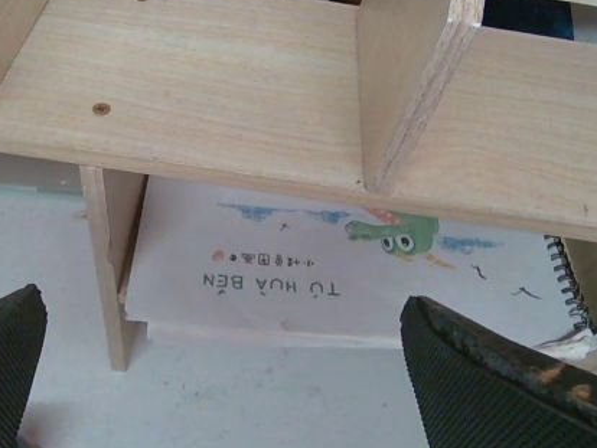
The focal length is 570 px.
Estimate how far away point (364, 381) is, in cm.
46.9
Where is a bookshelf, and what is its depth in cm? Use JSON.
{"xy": [188, 79], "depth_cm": 28.4}
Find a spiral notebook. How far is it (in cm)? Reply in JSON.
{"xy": [232, 267], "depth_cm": 35.6}
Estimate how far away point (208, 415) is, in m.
0.438
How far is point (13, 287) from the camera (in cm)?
48.4
